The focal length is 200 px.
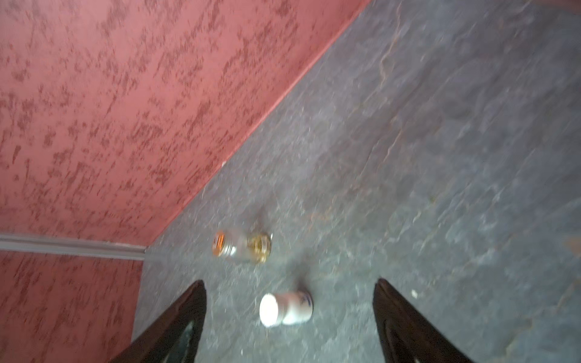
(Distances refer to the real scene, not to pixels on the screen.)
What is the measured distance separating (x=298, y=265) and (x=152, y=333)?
0.28 metres

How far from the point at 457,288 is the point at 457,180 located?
103 mm

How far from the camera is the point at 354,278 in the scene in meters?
0.26

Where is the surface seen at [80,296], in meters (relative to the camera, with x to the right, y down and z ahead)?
(-0.674, 0.368, 0.665)

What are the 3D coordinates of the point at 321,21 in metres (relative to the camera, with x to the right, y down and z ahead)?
(0.072, -0.306, 0.431)

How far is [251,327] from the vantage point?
34.8 centimetres

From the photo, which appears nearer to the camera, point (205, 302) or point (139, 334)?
point (205, 302)

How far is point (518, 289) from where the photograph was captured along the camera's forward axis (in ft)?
0.57

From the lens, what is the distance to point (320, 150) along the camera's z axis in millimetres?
372

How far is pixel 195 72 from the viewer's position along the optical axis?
431 millimetres

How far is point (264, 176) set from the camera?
0.46m

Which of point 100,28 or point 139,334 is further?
point 139,334

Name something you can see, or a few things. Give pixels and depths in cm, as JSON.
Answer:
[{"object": "small white bottle", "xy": [284, 309], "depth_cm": 24.7}, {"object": "orange cap", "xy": [218, 244], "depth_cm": 32.1}]

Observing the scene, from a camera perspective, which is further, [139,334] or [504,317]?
[139,334]

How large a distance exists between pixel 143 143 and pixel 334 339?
56.4 cm

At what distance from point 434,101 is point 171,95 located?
49.1cm

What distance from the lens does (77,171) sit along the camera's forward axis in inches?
20.52

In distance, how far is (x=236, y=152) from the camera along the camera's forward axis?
0.57 m
